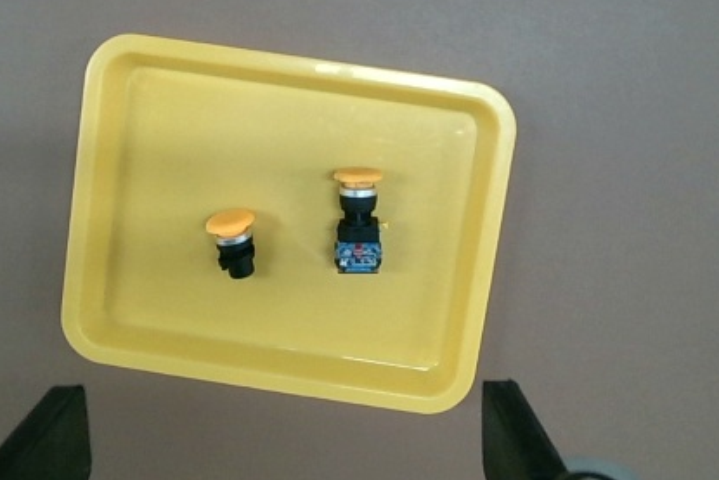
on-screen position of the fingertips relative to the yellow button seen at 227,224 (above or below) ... below
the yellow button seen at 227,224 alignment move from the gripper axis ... 6.5cm left / 3.9cm down
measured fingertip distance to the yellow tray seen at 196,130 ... 40.0cm
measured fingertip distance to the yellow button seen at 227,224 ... 36.3cm
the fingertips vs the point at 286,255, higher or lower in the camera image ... lower
